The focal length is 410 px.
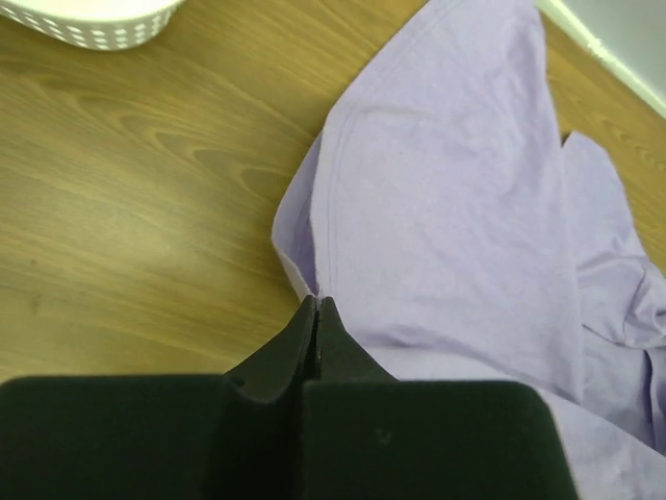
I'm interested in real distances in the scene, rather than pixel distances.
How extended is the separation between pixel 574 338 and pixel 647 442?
0.193 meters

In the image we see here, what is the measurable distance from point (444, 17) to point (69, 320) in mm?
397

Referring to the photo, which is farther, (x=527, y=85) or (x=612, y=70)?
(x=612, y=70)

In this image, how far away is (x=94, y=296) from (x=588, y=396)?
0.481 m

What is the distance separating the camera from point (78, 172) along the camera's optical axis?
0.849 feet

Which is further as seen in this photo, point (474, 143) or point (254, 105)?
point (474, 143)

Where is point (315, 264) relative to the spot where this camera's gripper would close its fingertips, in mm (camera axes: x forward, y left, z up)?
(151, 8, 12)

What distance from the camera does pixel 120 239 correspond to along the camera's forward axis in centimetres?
26.7

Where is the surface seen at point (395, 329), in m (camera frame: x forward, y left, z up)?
(0.341, -0.050, -0.062)

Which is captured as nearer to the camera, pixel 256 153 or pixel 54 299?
pixel 54 299

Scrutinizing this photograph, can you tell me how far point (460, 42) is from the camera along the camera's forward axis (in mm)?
383

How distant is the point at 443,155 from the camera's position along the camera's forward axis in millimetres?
371

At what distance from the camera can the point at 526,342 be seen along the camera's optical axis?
0.403m

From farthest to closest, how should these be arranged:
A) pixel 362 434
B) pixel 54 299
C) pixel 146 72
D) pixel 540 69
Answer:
pixel 540 69 > pixel 146 72 > pixel 54 299 > pixel 362 434

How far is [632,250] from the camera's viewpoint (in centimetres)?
46.7

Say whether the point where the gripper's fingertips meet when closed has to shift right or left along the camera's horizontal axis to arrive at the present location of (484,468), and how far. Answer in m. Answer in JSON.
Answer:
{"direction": "right", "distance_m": 0.017}

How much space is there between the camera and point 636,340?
0.463 m

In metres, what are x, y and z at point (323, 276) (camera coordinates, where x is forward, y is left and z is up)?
(0.304, 0.009, -0.016)

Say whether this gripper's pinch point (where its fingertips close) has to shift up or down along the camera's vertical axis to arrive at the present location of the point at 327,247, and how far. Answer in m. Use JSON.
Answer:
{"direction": "up", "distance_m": 0.024}

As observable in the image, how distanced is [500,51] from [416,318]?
0.278 m

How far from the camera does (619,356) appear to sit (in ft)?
1.512

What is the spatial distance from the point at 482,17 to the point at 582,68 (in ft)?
0.496

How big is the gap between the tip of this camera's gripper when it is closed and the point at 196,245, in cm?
16.7

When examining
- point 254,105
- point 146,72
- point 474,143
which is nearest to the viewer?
point 146,72

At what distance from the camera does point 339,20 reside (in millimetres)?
337

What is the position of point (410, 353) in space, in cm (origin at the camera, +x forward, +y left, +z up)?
(34.5, -6.3, -8.4)

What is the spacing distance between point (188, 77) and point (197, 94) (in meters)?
0.013
